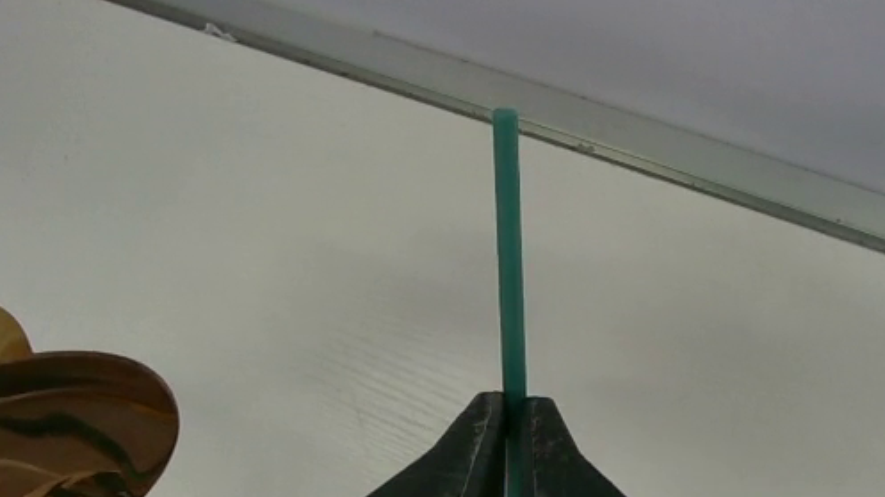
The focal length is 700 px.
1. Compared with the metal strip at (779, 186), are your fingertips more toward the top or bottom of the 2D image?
bottom
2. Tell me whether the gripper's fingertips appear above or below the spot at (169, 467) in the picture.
above
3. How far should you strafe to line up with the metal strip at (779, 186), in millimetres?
105 right
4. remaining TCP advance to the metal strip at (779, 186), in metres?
0.152
